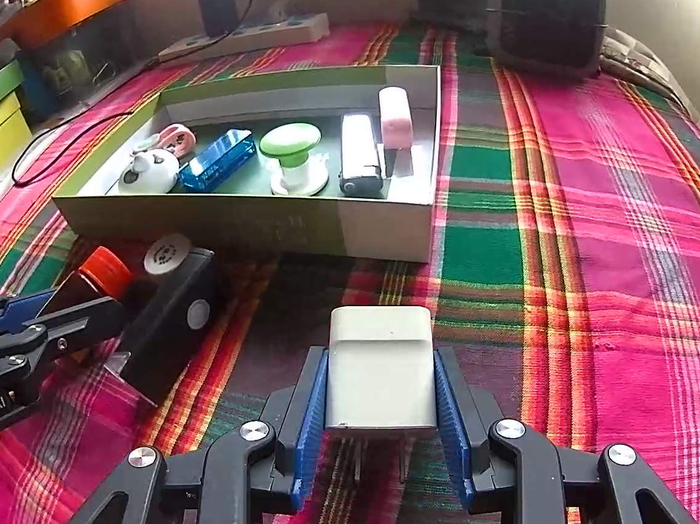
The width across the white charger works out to 31 mm.
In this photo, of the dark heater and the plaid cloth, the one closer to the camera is the plaid cloth.
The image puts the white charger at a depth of 109 mm.
